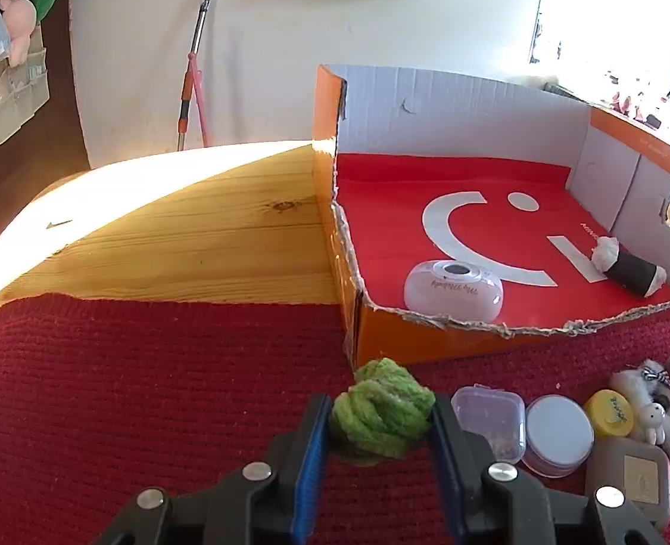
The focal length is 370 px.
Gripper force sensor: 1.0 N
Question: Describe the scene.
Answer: A gripper holds a crumpled green bundle above a dark red ribbed cloth on a wooden table. Behind it is an open cardboard box with a red inside, holding an oval case and a black-and-white bundle. Several small containers and a little plush figure sit on the right.

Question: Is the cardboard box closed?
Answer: No, it's open.

Question: More than 100 millimeters between the camera and the orange cardboard box at [438, 342]? (yes/no)
Answer: yes

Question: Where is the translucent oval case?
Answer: In the open cardboard box

Question: I'm wondering how far the black-and-white plush at [628, 268] is from the grey case at [631, 479].
Answer: approx. 161 millimeters

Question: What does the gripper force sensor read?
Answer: The gripper force sensor reads 1.0 N.

